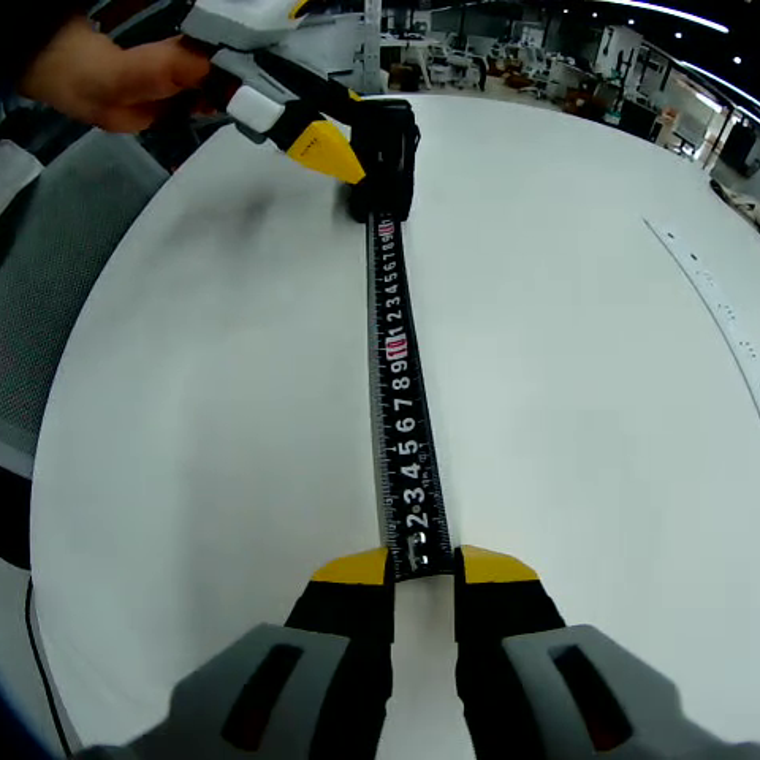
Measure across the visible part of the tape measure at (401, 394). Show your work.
Physical size ≈ 2.3 cm
Endpoints: (372, 399), (423, 391)
Size in pixels = √((423 - 372)² + (399 - 391)²) = 52 px
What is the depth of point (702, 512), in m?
0.14
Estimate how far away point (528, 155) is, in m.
0.31
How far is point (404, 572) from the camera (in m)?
0.11
